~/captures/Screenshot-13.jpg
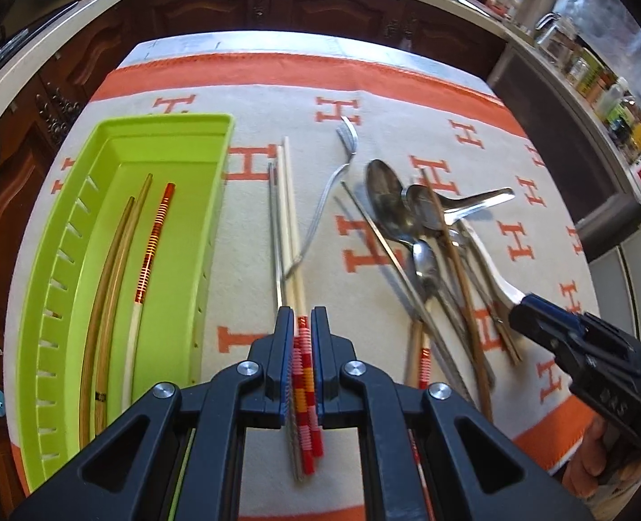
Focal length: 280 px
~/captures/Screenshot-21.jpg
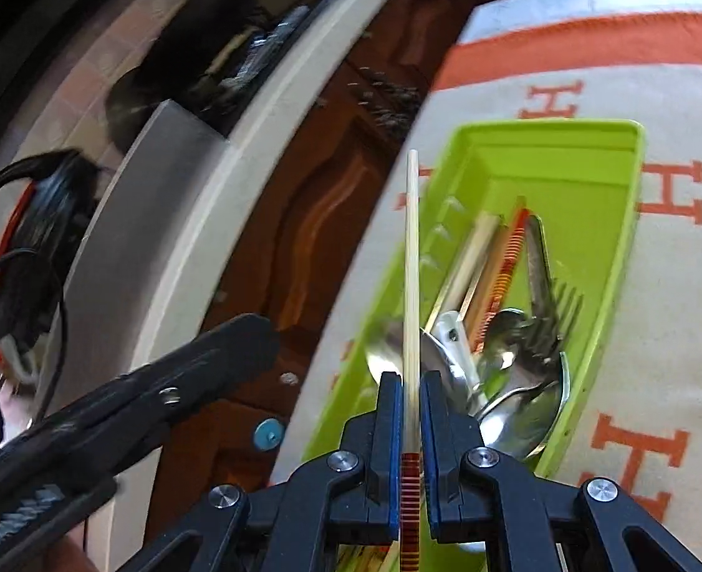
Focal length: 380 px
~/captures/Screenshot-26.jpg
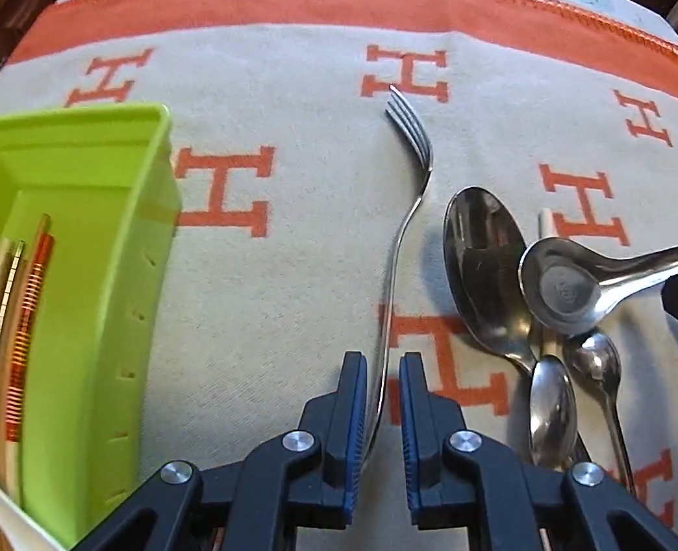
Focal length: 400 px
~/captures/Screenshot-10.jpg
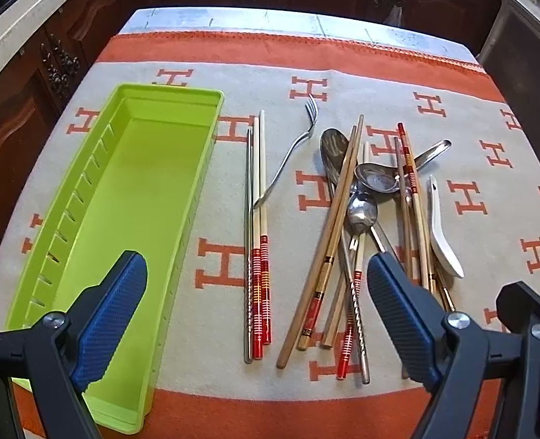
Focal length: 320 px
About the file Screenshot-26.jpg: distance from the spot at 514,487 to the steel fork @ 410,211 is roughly 120 mm
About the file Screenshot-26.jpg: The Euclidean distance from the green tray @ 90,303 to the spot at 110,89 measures 127 mm.
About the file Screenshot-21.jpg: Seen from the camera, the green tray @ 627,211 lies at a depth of 126 mm.
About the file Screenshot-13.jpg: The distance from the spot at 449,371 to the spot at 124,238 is 250 mm.
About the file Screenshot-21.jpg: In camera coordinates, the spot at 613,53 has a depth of 208 mm.
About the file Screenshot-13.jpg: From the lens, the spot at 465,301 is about 189 mm away.
